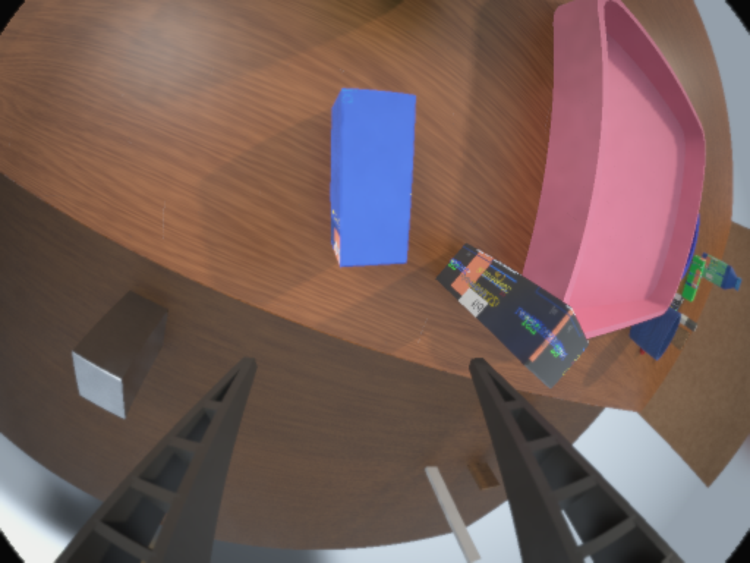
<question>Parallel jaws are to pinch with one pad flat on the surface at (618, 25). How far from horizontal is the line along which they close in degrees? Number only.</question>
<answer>0</answer>
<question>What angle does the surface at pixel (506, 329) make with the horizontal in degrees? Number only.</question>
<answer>90</answer>
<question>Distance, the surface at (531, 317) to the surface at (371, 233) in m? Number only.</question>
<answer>0.066</answer>
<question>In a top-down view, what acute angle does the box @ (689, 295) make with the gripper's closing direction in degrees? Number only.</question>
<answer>85</answer>
